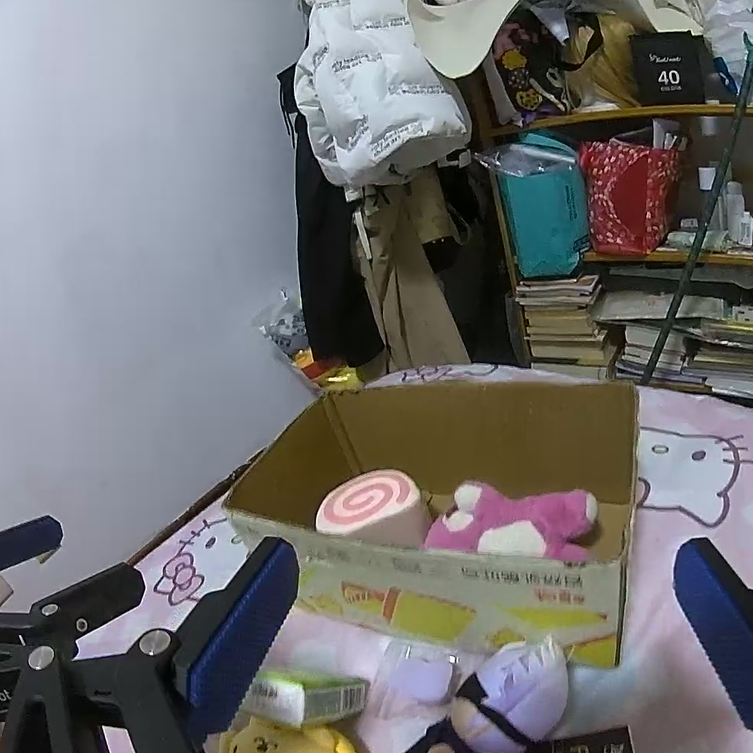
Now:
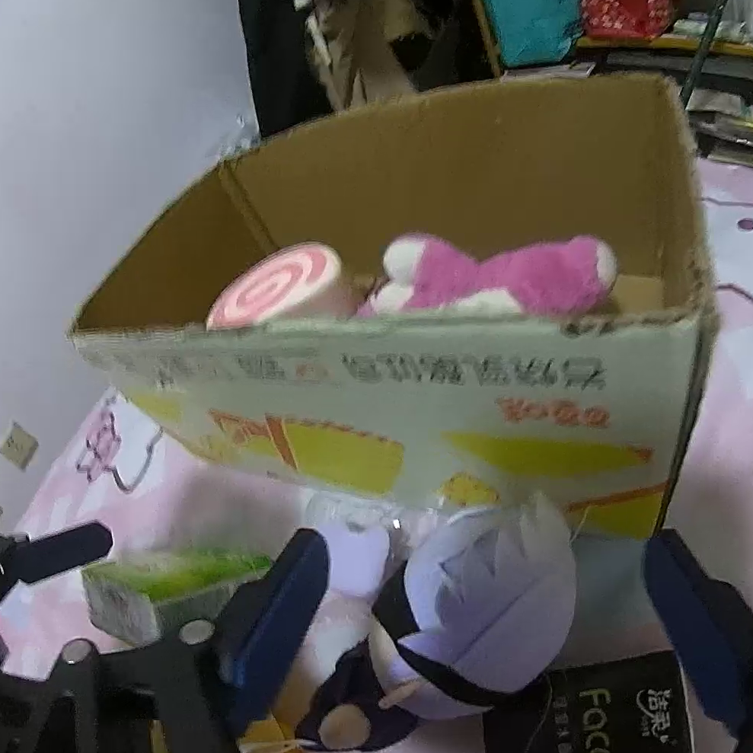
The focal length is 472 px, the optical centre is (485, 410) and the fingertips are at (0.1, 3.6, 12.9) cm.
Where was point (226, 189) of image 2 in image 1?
[328, 416]
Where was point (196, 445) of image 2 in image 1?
[303, 599]
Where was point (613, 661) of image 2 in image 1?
[588, 731]
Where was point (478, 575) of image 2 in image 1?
[520, 672]
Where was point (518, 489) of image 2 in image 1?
[538, 634]
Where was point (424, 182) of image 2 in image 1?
[478, 439]
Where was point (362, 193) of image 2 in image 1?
[432, 439]
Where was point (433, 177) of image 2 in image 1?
[484, 437]
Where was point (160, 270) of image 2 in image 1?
[283, 472]
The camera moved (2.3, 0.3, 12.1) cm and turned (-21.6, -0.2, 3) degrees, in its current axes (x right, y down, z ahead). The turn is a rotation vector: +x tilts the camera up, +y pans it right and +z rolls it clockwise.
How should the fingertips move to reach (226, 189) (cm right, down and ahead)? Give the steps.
Match in image 1: (328, 416)
Lens distortion: too large to triangulate
Estimated depth: about 22.5 cm
Right of the camera: about -15.3 cm
Down from the camera: about -13.0 cm
From the fingertips = (right, down, depth) - fingertips = (-15.3, -13.0, 22.5) - (0.1, 3.6, 12.9) = (-15.4, -16.6, 9.6) cm
Between the fingers? no
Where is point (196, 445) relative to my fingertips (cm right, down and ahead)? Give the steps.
Match in image 1: (303, 599)
Lens distortion: too large to triangulate
Estimated depth: about 20.6 cm
Right of the camera: about -14.7 cm
Down from the camera: about 1.8 cm
From the fingertips = (right, down, depth) - fingertips = (-14.7, 1.8, 20.6) - (0.1, 3.6, 12.9) = (-14.8, -1.8, 7.7) cm
Between the fingers? no
